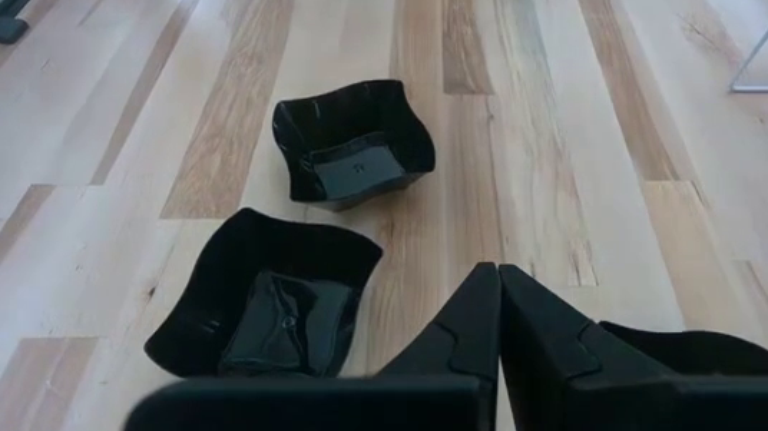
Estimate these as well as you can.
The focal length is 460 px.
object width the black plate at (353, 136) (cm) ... 9.1
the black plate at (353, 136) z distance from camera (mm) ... 326
